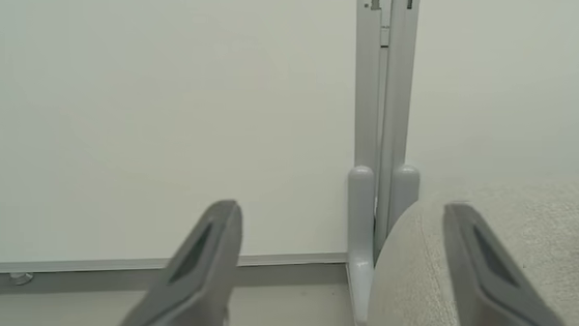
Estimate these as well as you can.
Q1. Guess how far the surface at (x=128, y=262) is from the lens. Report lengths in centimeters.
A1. 83.8 centimeters

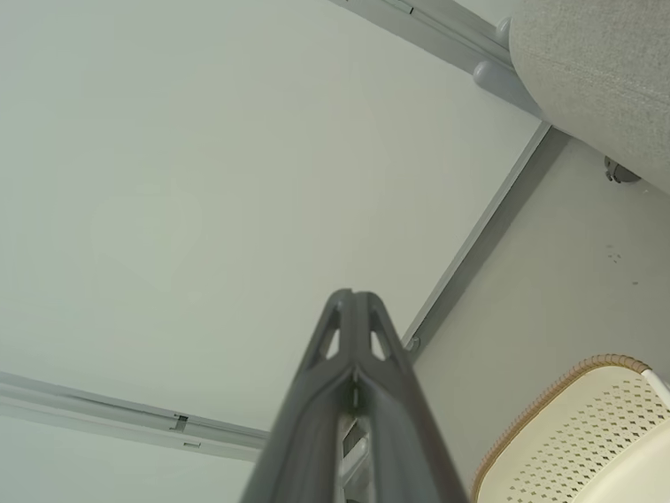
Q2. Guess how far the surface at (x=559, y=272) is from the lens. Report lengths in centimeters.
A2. 71.7 centimeters

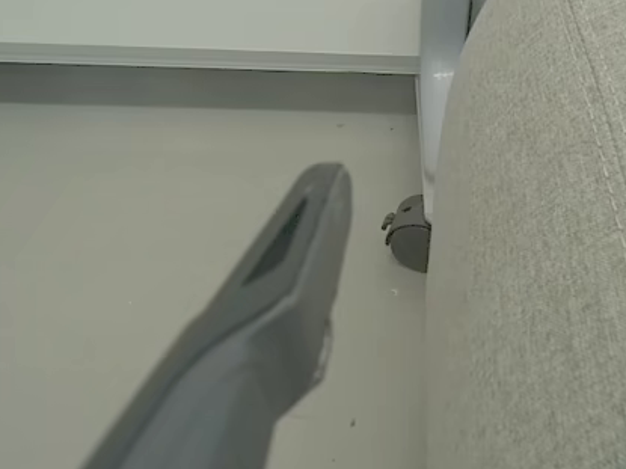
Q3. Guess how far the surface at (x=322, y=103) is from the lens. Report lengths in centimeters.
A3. 73.8 centimeters

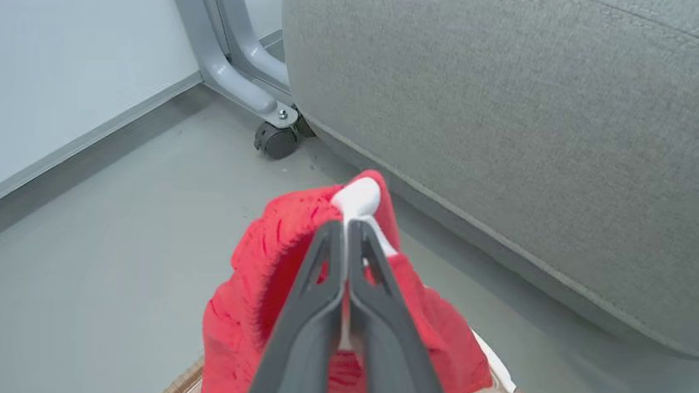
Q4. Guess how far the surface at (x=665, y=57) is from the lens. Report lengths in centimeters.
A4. 24.7 centimeters

